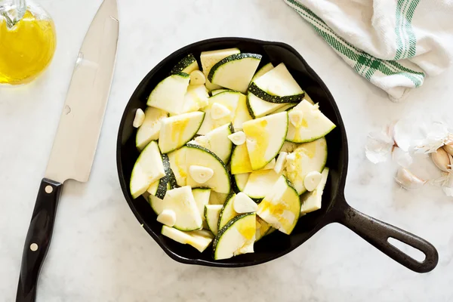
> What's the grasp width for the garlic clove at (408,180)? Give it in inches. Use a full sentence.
To fit around the garlic clove at (408,180), the fingers should spread 0.8 in.
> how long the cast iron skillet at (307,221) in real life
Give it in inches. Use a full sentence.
The maximum extent of the cast iron skillet at (307,221) is roughly 14.9 in.
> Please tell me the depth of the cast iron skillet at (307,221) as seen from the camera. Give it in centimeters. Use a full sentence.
The cast iron skillet at (307,221) sits 81.6 cm from the camera.
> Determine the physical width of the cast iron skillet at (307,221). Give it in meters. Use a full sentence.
In reality, the cast iron skillet at (307,221) is 0.233 m wide.
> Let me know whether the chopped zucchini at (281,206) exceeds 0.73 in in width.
Yes
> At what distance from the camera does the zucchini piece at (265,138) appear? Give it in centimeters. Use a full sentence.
In this image, the depth of the zucchini piece at (265,138) is roughly 79.2 cm.
